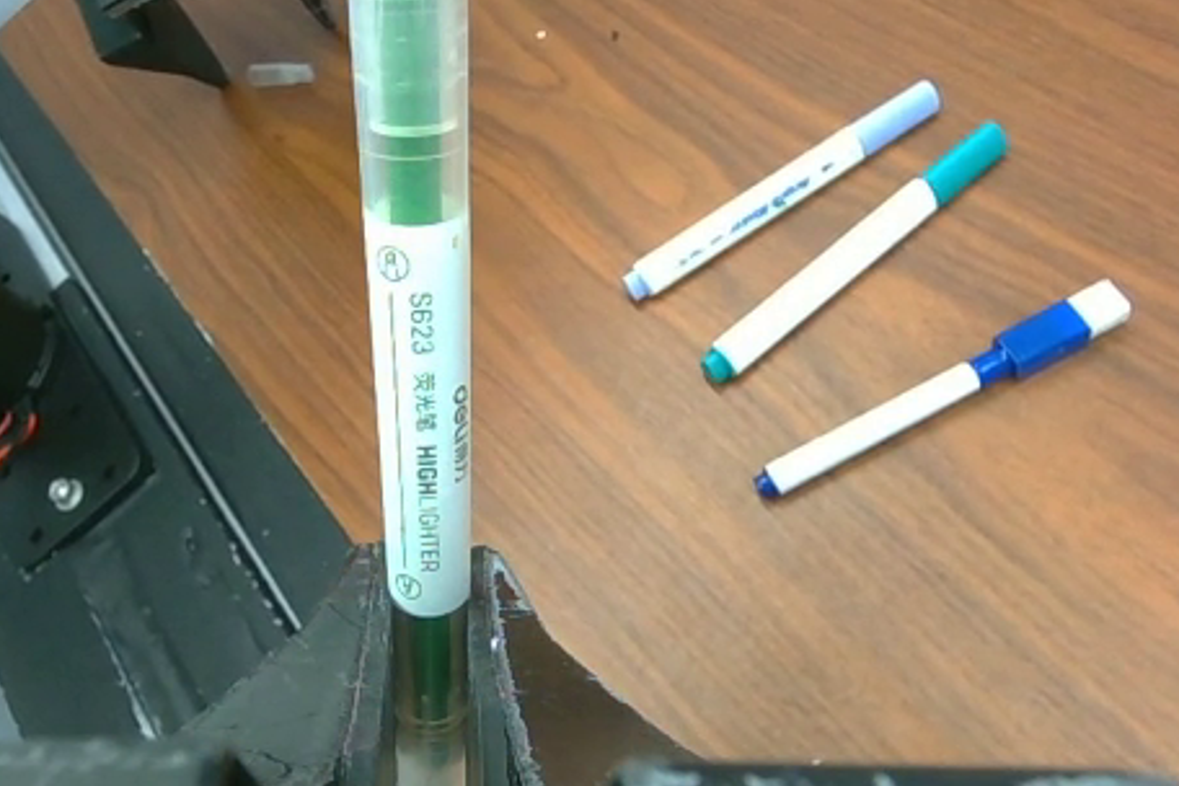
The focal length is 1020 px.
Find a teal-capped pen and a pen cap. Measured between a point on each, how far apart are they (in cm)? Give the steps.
Teal-capped pen: at (769, 324), depth ≈ 33.3 cm
Pen cap: at (906, 109), depth ≈ 34.4 cm
Offset across the image ≈ 9.0 cm
Depth offset = 34.4 - 33.3 = 1.1 cm
Distance = √(offset across the image² + depth offset²) = √(9.0² + 1.1²) = 9.1 cm
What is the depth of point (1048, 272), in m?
0.313
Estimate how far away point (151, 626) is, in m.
0.384
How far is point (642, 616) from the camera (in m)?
0.320
